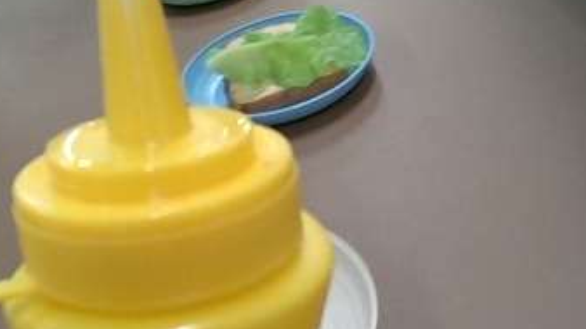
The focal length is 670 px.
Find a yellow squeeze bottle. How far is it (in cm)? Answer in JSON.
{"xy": [181, 265], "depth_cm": 7.6}
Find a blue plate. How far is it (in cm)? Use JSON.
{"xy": [203, 87], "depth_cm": 67.7}
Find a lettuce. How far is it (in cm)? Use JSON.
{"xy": [319, 45], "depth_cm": 63.5}
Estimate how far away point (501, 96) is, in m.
0.577
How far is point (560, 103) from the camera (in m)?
0.552
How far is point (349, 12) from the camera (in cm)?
75.8
